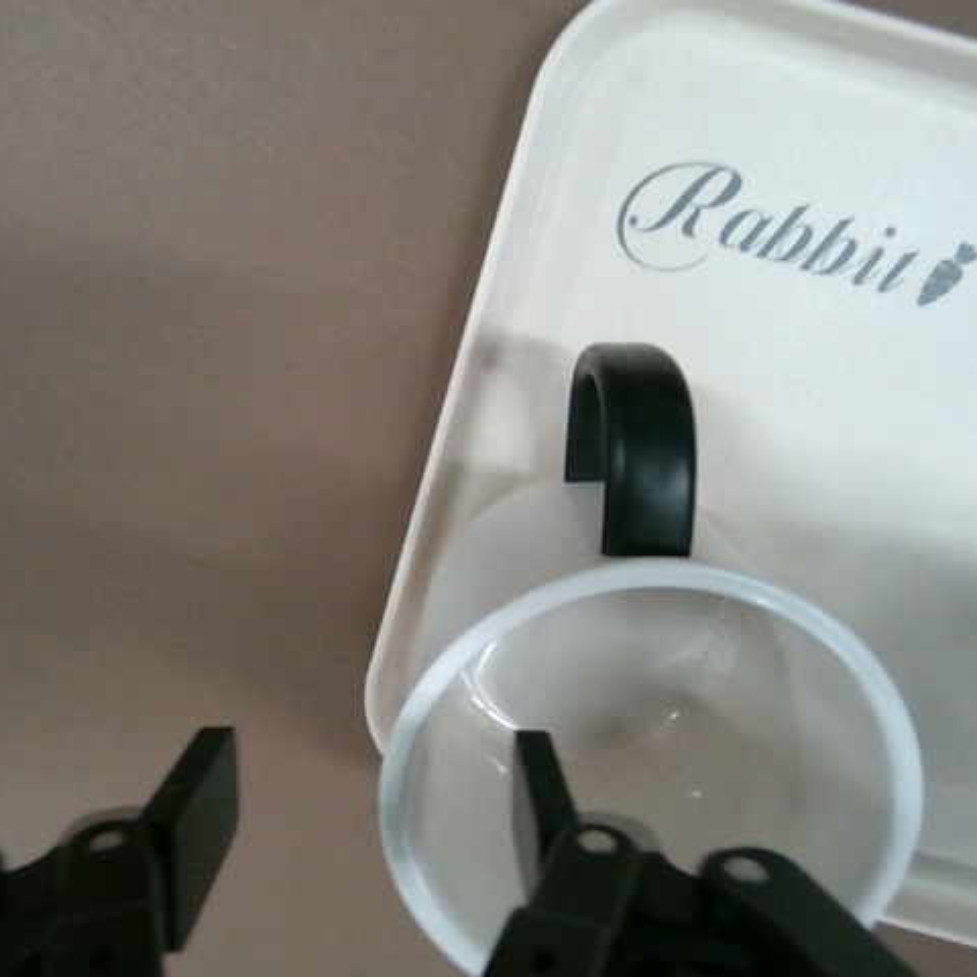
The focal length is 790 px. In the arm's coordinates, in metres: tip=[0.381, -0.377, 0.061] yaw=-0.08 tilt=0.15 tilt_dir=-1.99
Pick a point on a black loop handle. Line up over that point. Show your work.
Black loop handle: pixel (650, 458)
Going straight down, the gripper lands at: (396, 668)
Offset right in the image ≈ 0.052 m
Offset up in the image ≈ 0.071 m
Image right, in the arm's axes = (cos(yaw), sin(yaw)) = (cos(-0.08), sin(-0.08)) = (0.997, -0.080)
Image up, in the arm's axes = (-sin(yaw), cos(yaw)) = (0.080, 0.997)
Move = offset right × image right + offset up × image up = 0.052 × (0.997, -0.080) + 0.071 × (0.080, 0.997) = (0.058, 0.067) m
New position = tip + move = (0.381, -0.377) + (0.058, 0.067) = (0.439, -0.310) m
Length of the move = √(0.058² + 0.067²) = 0.089 m
Lined up already (within 0.02 m)? 0.089 ≥ 0.02, so no
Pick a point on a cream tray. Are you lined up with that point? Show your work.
Cream tray: pixel (823, 389)
Going straight down, the gripper lands at: (396, 668)
Offset right in the image ≈ 0.113 m
Offset up in the image ≈ 0.075 m
Image right, in the arm's axes = (cos(yaw), sin(yaw)) = (cos(-0.08), sin(-0.08)) = (0.997, -0.080)
Image up, in the arm's axes = (-sin(yaw), cos(yaw)) = (0.080, 0.997)
Move = offset right × image right + offset up × image up = 0.113 × (0.997, -0.080) + 0.075 × (0.080, 0.997) = (0.119, 0.066) m
New position = tip + move = (0.381, -0.377) + (0.119, 0.066) = (0.500, -0.311) m
Length of the move = √(0.119² + 0.066²) = 0.136 m
Lined up (within 0.02 m)? 0.136 ≥ 0.02, so no
